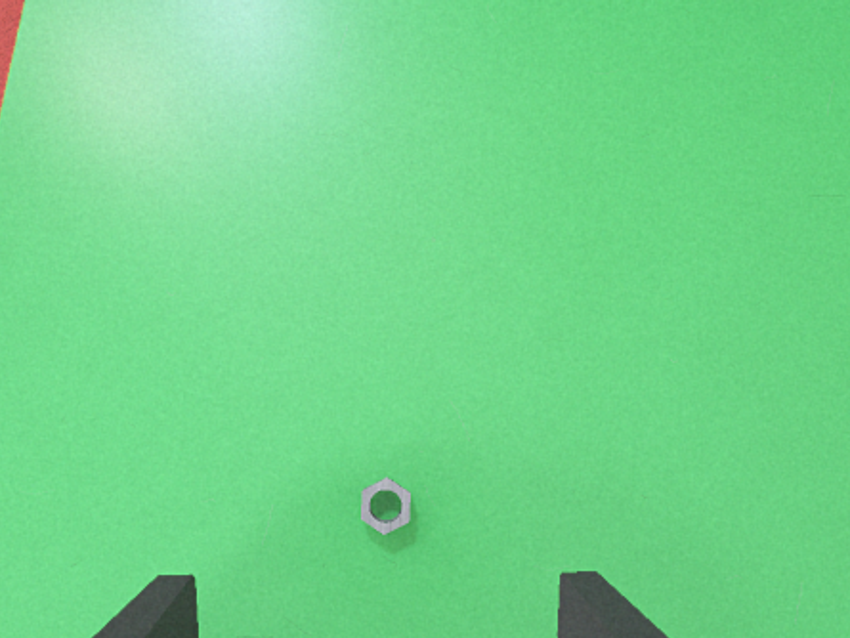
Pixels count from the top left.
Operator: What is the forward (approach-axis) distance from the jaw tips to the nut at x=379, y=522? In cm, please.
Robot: 7.8 cm
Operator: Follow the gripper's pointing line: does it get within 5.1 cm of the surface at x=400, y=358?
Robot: Yes
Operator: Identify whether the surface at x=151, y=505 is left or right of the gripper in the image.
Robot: Left
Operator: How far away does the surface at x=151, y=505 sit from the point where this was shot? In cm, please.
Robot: 22.1 cm
